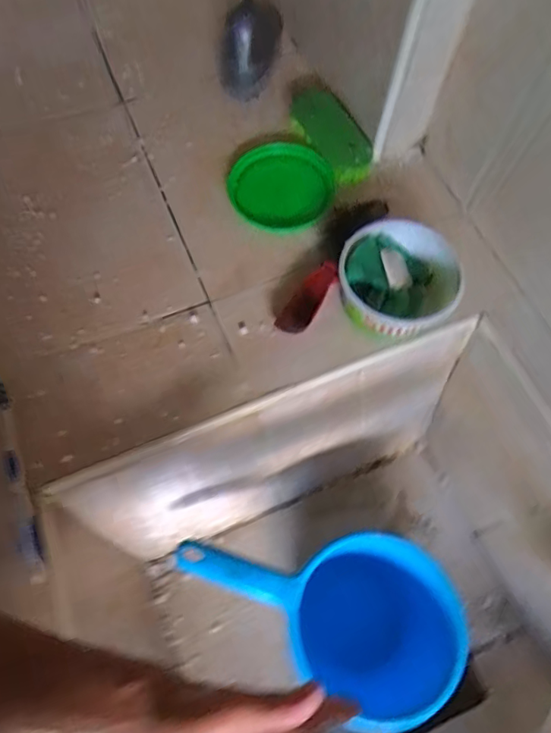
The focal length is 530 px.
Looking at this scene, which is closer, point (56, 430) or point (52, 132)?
point (56, 430)

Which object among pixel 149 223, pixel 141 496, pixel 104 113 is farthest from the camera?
pixel 104 113

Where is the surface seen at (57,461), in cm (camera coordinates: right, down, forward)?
(-19.2, 8.3, 45.5)

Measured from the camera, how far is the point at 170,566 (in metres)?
0.584

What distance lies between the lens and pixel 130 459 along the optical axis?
469 mm

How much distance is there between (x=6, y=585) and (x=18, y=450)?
11.1cm

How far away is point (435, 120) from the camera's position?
0.573m

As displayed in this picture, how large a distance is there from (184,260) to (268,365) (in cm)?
15.2

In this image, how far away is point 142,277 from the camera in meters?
0.537

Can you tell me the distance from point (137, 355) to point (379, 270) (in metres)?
0.246

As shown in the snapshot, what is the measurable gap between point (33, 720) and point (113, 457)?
0.207 meters

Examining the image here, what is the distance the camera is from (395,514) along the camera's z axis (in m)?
0.624

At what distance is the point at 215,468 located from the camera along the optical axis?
0.527 metres

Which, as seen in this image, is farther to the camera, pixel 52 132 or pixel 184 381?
pixel 52 132

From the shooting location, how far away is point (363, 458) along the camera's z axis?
2.081 feet

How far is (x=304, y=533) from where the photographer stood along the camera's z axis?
618mm

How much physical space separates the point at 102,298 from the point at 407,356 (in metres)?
0.316

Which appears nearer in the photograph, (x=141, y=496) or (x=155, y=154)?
(x=141, y=496)

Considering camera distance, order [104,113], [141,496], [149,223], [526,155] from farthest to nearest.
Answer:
1. [104,113]
2. [149,223]
3. [141,496]
4. [526,155]

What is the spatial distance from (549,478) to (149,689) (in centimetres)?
40.7

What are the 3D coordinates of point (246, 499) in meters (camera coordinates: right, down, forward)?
(-0.033, 0.148, 0.583)

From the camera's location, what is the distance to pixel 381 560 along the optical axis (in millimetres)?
497

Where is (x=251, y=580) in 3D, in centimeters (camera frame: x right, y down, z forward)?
(-2.2, 19.6, 48.1)
